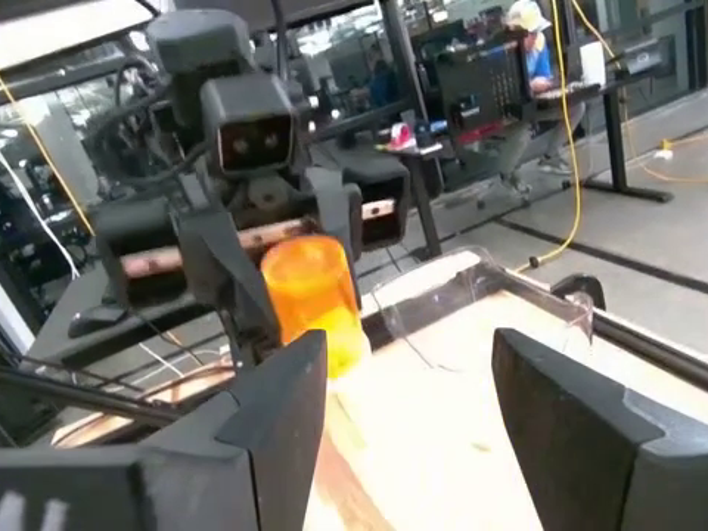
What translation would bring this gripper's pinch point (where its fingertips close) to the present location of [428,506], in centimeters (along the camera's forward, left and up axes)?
(32.1, -5.4, -20.1)

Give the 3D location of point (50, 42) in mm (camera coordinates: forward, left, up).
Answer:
(3067, 1931, 1424)

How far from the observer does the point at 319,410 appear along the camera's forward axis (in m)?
0.095

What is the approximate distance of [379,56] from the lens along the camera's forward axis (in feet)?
11.984

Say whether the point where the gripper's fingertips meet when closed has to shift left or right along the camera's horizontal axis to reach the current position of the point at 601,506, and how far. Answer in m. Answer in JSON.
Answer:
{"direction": "right", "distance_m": 0.020}

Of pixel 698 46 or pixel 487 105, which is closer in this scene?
pixel 487 105

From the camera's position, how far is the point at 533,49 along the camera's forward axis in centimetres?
241.7

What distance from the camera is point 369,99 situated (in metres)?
3.716

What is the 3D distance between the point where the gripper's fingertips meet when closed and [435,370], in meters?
0.523

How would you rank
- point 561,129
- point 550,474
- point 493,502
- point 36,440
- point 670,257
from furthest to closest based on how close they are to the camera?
point 561,129 > point 36,440 > point 670,257 > point 493,502 > point 550,474

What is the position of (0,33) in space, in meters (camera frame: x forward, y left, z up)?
(2.967, 2.170, 1.427)

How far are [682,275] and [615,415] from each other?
8.078 ft

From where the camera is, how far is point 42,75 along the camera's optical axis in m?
3.133

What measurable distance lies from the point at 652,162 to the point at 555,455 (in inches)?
157.29

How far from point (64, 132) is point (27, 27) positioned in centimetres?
64.2

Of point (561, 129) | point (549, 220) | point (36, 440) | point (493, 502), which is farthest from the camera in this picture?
point (561, 129)

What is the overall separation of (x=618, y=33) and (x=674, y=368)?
4.713m

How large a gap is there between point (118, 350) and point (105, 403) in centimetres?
36.4

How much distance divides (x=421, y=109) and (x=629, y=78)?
1.465m

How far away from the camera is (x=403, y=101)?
3620 mm

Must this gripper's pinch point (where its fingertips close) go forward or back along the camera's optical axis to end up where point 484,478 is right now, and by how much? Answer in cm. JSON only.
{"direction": "forward", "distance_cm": 33.0}

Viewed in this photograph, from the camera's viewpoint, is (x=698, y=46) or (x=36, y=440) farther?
(x=698, y=46)

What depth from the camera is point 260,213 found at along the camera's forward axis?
282mm

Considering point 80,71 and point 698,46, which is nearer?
point 80,71

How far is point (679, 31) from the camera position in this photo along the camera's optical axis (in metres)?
4.329

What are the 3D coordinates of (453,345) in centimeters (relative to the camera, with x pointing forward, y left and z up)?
(64.8, -13.7, -11.0)

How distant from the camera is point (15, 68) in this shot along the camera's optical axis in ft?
10.049
